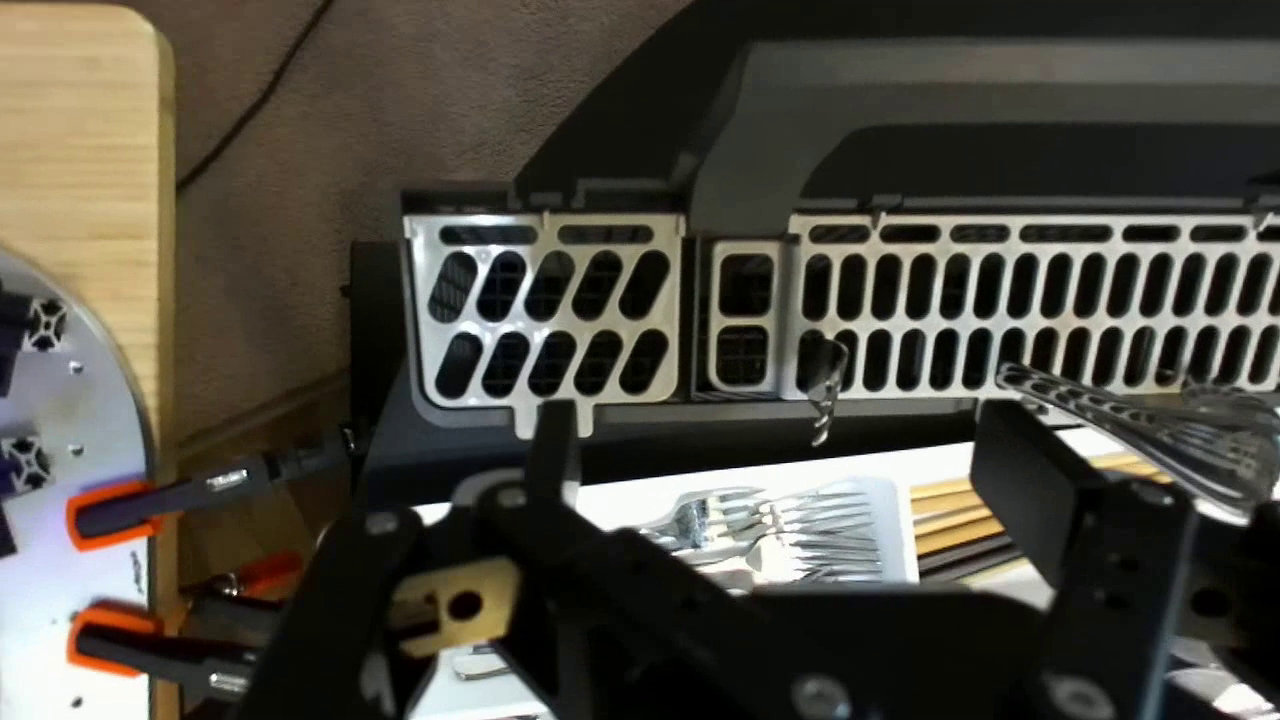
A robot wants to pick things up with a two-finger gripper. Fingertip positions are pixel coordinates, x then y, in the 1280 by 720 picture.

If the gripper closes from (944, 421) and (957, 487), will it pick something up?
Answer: No

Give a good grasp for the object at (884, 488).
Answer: [[768, 439], [775, 507]]

